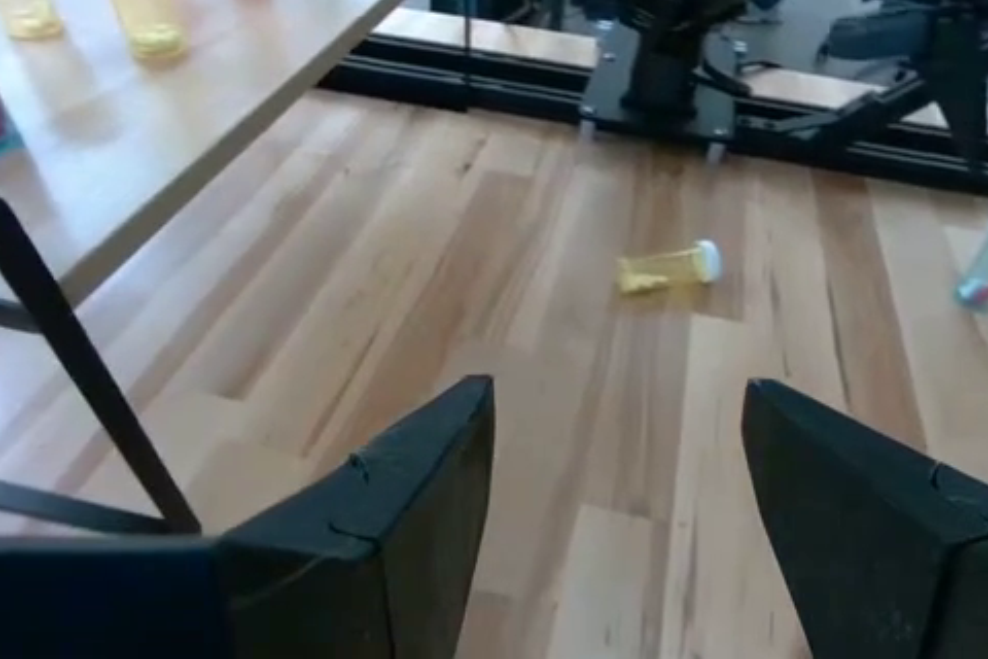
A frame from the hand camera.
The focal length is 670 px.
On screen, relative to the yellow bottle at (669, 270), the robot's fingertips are lower.
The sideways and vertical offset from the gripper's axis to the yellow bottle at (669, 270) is 5.1 cm to the right and 7.4 cm down.
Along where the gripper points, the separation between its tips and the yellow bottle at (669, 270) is 30.3 cm.
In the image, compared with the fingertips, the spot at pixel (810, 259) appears higher.
